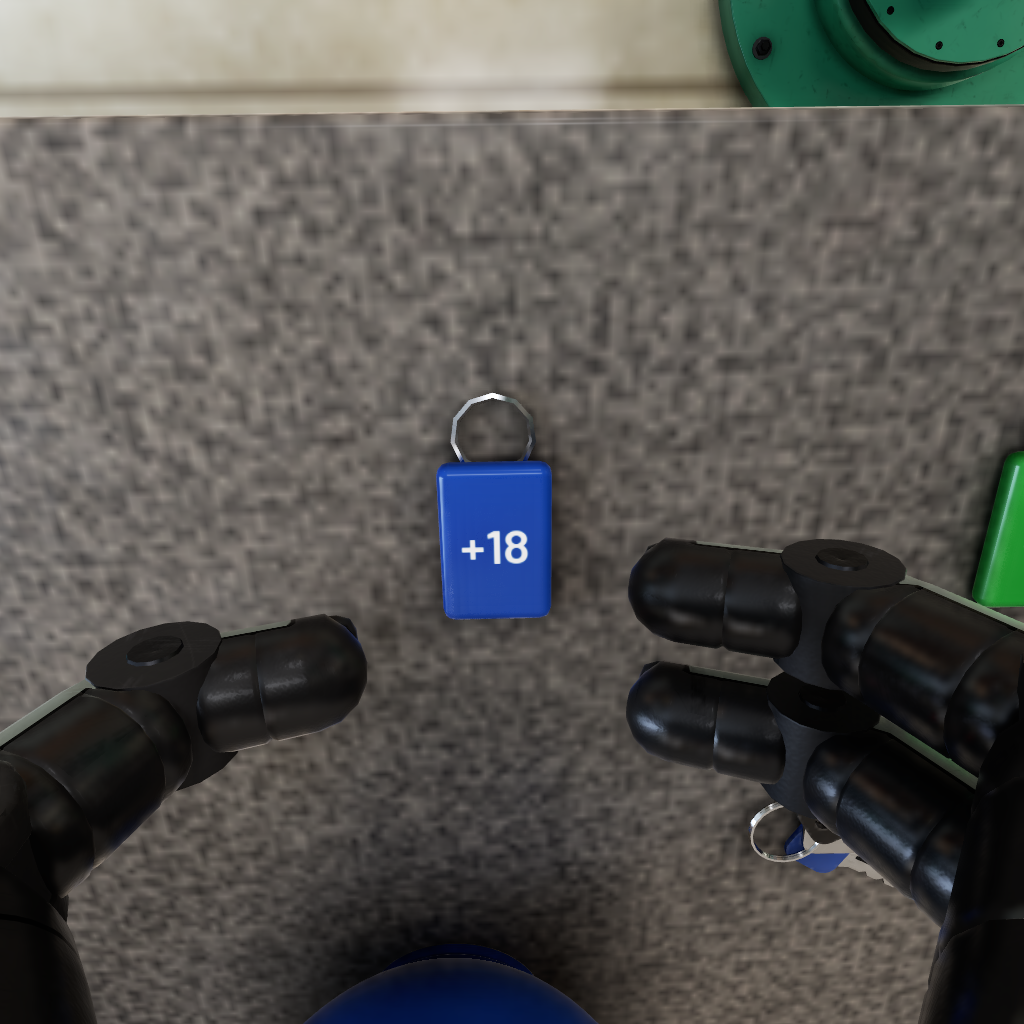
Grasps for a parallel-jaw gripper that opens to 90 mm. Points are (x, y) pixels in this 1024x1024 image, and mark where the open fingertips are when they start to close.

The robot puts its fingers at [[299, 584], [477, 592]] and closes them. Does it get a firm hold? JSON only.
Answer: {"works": false, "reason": "finger_hits_object"}

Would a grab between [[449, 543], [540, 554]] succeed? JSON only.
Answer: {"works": false, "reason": "too_narrow"}

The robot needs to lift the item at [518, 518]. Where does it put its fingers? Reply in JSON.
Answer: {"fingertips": [[402, 537], [586, 535]]}

